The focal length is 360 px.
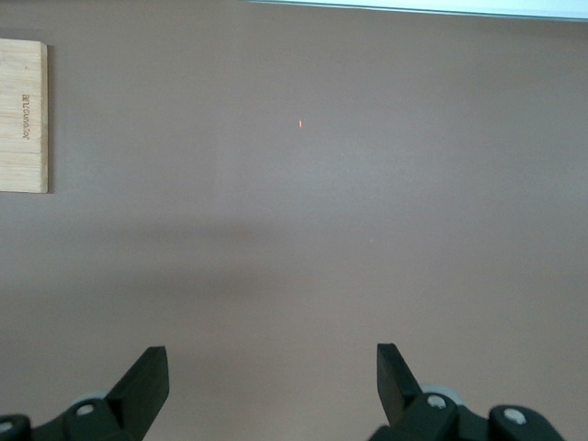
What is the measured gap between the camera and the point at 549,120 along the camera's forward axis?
0.598 metres

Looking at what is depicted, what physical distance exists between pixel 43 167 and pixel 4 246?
6.13 inches

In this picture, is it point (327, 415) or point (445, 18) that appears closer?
point (445, 18)

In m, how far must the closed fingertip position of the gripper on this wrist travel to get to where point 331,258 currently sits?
0.450

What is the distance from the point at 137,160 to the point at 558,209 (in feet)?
2.371

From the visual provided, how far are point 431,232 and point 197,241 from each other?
39.9 centimetres

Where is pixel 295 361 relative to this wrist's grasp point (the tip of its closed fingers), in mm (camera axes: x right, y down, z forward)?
(9, 186, 459)

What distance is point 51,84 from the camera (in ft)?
1.861

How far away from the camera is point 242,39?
0.571 meters

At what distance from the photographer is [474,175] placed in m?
0.603

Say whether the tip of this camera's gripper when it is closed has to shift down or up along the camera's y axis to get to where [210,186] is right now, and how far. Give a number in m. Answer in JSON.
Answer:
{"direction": "up", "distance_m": 0.119}

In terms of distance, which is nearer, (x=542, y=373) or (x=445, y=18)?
(x=445, y=18)

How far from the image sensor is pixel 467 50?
0.583 metres

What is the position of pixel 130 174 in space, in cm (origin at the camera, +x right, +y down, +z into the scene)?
(-27.3, -7.9, 58.5)

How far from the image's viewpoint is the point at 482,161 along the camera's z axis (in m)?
0.601

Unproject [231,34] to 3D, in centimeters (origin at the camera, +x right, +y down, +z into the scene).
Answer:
(-10.4, -30.2, 56.9)

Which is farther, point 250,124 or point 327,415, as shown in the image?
point 327,415

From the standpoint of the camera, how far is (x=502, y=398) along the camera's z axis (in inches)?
25.26

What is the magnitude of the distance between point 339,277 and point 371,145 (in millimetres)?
230

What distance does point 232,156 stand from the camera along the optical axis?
1.927ft

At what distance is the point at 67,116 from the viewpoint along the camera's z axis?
1.880ft

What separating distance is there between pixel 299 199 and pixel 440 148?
25.2 cm

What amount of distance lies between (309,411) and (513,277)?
0.433m

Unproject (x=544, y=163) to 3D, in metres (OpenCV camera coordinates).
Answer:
(0.426, -0.101, 0.605)

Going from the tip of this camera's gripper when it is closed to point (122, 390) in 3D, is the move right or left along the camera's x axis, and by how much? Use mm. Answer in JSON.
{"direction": "left", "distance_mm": 46}
